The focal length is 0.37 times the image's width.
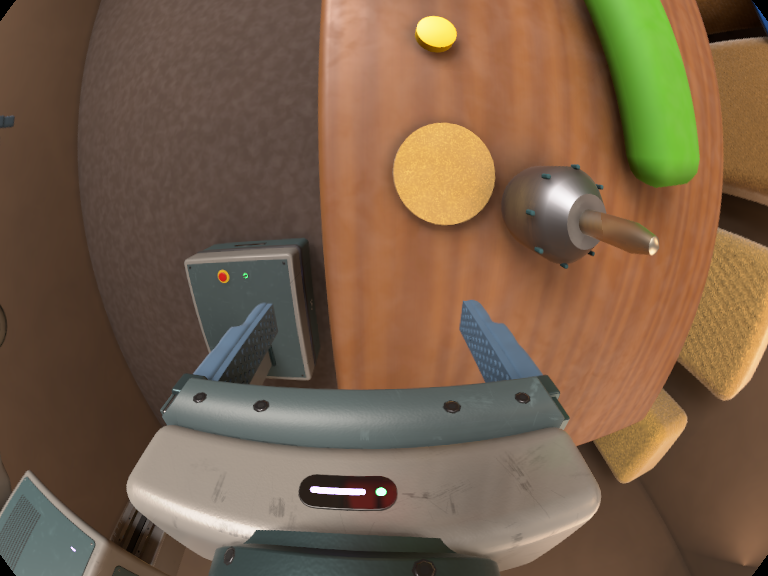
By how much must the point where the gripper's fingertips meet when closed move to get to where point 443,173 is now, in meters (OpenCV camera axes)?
(0.072, -0.138, 0.113)

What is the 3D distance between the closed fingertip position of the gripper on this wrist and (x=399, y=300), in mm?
182

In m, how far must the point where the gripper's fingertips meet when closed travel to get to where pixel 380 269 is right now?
0.169

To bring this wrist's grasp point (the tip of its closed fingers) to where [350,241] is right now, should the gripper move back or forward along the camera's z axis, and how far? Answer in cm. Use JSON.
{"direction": "forward", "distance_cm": 15.1}

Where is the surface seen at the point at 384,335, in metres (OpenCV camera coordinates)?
(0.001, 0.061, 0.361)

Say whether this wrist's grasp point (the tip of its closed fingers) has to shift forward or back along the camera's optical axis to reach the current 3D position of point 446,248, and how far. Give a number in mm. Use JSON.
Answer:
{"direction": "forward", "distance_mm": 156}

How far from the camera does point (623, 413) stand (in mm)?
482

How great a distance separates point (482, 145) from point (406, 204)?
0.107 m

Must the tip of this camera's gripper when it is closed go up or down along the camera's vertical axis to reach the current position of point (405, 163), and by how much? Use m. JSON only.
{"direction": "up", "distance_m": 0.146}

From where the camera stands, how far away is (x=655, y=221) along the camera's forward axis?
0.302 meters

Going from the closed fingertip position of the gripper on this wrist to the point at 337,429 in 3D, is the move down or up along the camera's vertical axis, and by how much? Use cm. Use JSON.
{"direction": "down", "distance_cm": 1.6}

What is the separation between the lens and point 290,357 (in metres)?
0.990

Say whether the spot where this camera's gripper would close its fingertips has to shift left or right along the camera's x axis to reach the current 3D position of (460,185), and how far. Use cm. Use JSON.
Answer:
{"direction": "right", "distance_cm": 9.2}

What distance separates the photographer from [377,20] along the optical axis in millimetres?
214

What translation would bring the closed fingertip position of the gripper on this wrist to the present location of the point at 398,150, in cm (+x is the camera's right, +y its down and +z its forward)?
(2.5, -15.9, 10.5)

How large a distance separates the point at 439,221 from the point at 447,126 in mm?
104

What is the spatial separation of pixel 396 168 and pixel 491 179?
0.105m

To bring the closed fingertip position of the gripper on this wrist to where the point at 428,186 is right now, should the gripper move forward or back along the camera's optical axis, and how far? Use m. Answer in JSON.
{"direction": "forward", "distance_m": 0.118}

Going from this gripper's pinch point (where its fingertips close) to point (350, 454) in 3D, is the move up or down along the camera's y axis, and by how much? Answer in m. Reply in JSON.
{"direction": "down", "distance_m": 0.019}

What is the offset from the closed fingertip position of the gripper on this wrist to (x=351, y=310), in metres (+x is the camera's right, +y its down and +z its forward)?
(-0.030, 0.011, 0.184)
